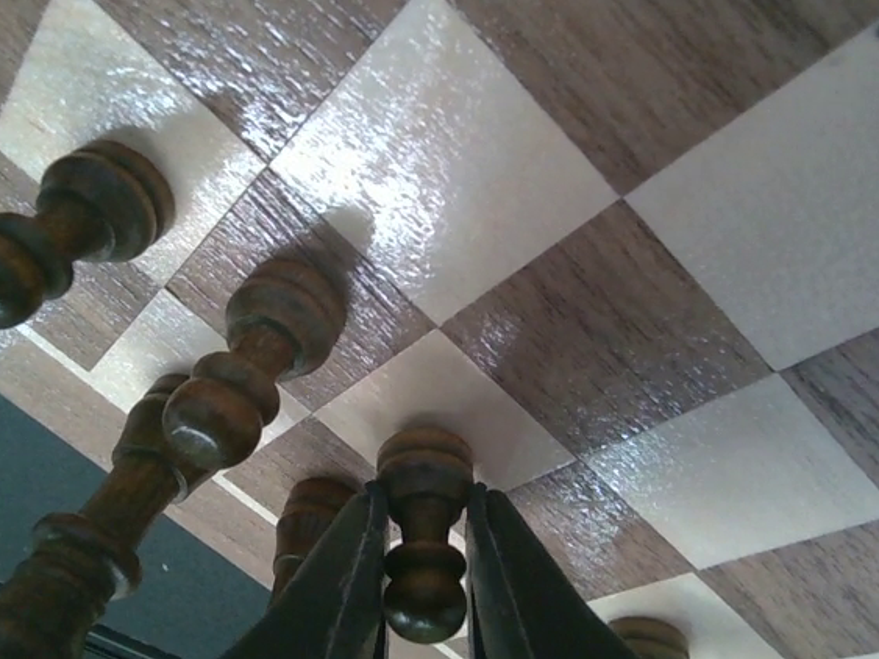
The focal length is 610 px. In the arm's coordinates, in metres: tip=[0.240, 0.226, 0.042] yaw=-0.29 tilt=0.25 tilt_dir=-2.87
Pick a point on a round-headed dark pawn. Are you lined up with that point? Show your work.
Round-headed dark pawn: at (425, 463)
Where the gripper would land: (428, 520)
Offset right in the picture ≈ -0.001 m
Offset up in the picture ≈ 0.013 m
Picture right, in the arm's axes = (cos(yaw), sin(yaw)) = (cos(-0.29), sin(-0.29)) = (0.958, -0.286)
Picture up, in the arm's axes = (-sin(yaw), cos(yaw)) = (0.286, 0.958)
Move = offset right * picture right + offset up * picture up = -0.001 * (0.958, -0.286) + 0.013 * (0.286, 0.958) = (0.003, 0.013) m
Target = tip + move = (0.240, 0.226) + (0.003, 0.013) = (0.243, 0.239) m
Length of the move = sqrt(0.003^2 + 0.013^2) = 0.013 m
Lined up (within 0.02 m)? 0.013 < 0.02, so yes
